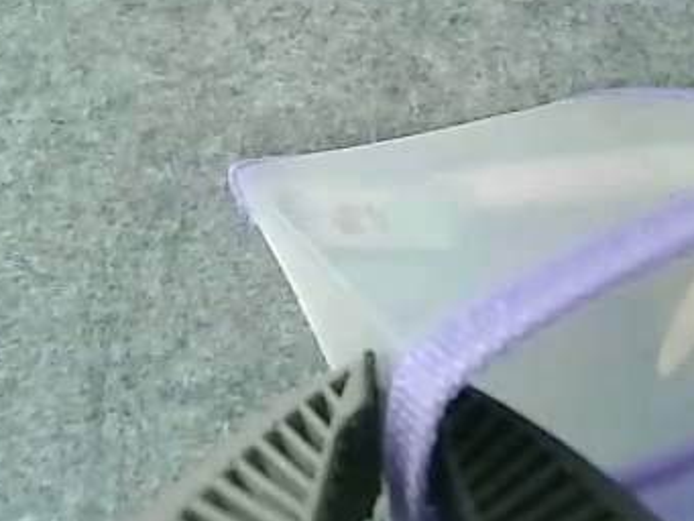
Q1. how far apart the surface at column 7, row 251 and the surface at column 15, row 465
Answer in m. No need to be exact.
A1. About 0.07 meters.

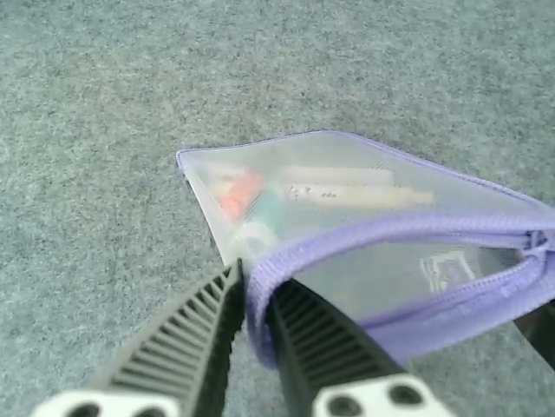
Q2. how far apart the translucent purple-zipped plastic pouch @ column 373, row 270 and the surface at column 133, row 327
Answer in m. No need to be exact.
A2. About 0.17 meters.

